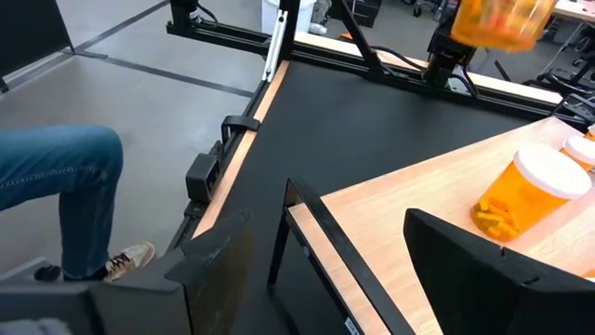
Let me know the depth of the bottle at (498,19). Answer in cm. Number only.
=> 13.7
Pick the farther one: the spot at pixel (540,205) or the spot at pixel (335,312).
=> spot at pixel (335,312)
Which is at less depth: the spot at pixel (120,189) or the spot at pixel (361,194)?
=> spot at pixel (361,194)
How far from the camera would you say the spot at pixel (35,229) is (cm)? Number only.
=> 121.2
